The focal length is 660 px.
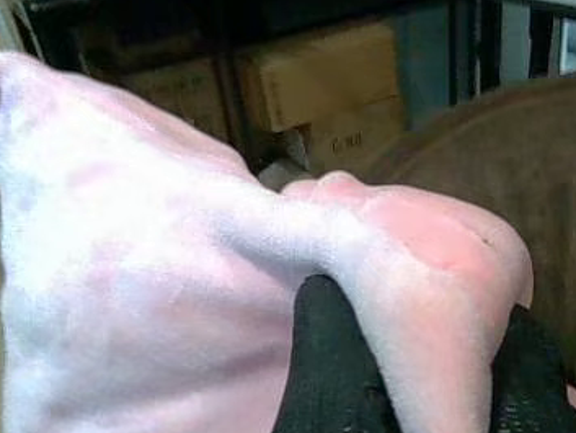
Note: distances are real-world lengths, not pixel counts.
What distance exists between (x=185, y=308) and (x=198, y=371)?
12 millimetres

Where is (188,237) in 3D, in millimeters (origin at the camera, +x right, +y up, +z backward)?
(-18, -4, -123)

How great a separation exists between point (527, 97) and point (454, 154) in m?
0.105

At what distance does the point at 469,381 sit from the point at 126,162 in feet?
0.326

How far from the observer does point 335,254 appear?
0.087 meters

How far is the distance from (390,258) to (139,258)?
6.5cm

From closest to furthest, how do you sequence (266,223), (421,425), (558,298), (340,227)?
(421,425), (340,227), (266,223), (558,298)

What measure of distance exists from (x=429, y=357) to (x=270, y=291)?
56 millimetres

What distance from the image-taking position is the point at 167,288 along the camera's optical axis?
0.120 metres

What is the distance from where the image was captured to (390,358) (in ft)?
0.205

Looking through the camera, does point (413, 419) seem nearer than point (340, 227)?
Yes

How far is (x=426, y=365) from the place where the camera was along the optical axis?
6.1 centimetres

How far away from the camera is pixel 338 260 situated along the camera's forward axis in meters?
0.084

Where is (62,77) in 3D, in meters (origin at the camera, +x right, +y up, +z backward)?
(-0.057, 0.035, -0.178)

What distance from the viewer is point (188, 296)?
11.8 centimetres

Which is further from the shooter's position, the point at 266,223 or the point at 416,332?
the point at 266,223

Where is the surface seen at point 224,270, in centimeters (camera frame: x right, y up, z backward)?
(-1.1, -1.0, -11.8)

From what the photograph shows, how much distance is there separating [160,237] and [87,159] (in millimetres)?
34

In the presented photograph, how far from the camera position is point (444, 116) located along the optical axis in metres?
0.762

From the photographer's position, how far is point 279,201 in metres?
0.115

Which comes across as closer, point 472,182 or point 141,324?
point 141,324

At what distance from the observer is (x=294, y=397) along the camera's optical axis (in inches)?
2.57

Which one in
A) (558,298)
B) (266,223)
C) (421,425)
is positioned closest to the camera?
(421,425)
